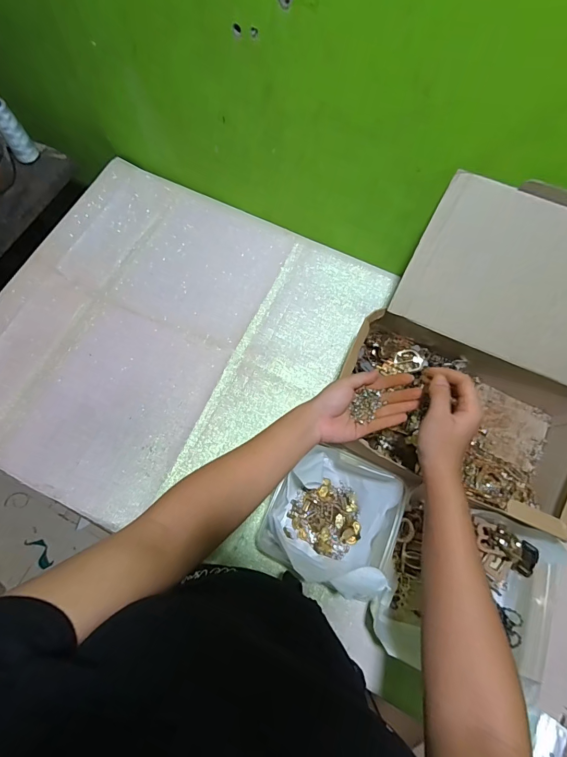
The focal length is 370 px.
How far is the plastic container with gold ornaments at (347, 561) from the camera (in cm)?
49.4
